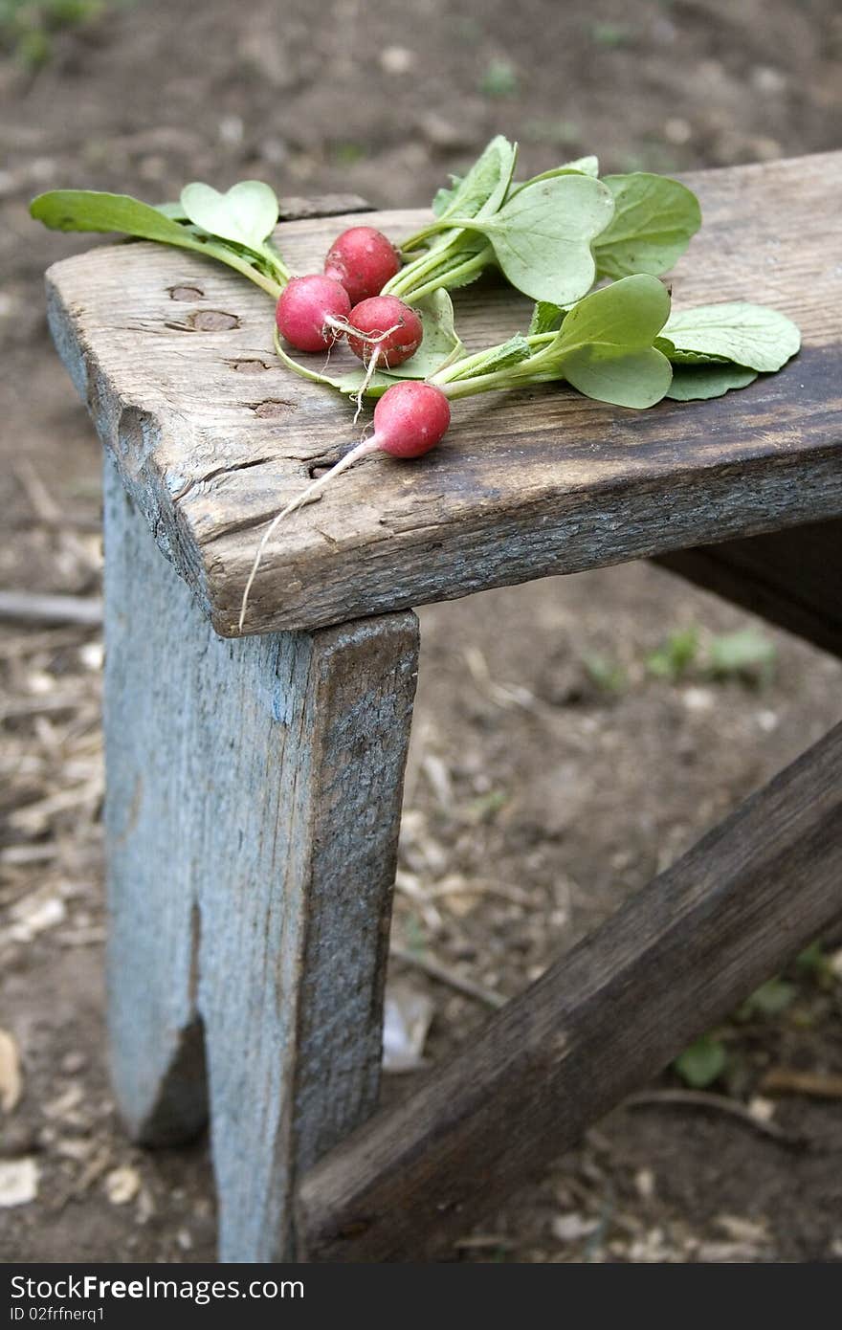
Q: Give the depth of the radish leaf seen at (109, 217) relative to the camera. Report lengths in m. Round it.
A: 0.87 metres.
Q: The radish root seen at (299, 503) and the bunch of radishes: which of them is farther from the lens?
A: The bunch of radishes.
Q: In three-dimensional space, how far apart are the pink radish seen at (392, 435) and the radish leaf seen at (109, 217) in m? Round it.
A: 0.20 metres.
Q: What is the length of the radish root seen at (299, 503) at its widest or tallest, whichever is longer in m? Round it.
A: 0.08 metres.
